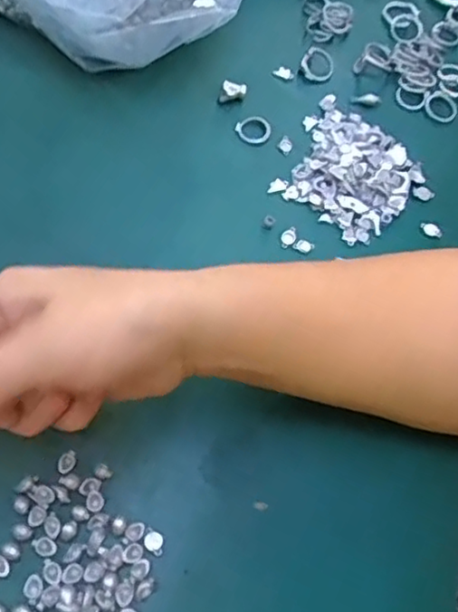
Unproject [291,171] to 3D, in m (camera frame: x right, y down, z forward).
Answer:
(0.038, -0.084, 0.395)

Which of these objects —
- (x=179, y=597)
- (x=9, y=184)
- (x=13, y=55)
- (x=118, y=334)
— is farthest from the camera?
(x=13, y=55)

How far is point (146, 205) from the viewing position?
0.380m

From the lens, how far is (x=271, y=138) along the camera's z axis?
1.330 ft

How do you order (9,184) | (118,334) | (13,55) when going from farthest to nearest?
(13,55) → (9,184) → (118,334)

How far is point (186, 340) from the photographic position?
25.6 centimetres

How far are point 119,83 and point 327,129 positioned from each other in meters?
0.139

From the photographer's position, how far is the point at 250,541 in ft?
0.989

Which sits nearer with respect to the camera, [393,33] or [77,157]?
[77,157]

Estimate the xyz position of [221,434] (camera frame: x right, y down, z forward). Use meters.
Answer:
(-0.004, 0.063, 0.320)

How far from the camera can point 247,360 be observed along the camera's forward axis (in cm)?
27.4

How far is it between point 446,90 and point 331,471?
0.267 m

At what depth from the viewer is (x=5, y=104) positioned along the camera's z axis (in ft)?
1.267

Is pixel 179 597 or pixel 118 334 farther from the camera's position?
pixel 179 597

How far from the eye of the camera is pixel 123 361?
0.795 ft

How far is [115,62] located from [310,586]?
31.5 centimetres

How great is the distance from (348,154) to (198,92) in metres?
0.109

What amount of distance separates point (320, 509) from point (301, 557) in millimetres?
24

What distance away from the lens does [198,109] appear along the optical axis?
41.5 centimetres

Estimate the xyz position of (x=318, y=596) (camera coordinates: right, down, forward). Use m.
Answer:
(0.040, 0.131, 0.295)

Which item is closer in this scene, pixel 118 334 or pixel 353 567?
pixel 118 334

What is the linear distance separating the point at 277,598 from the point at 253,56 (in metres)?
0.336

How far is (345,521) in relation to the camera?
0.310 m
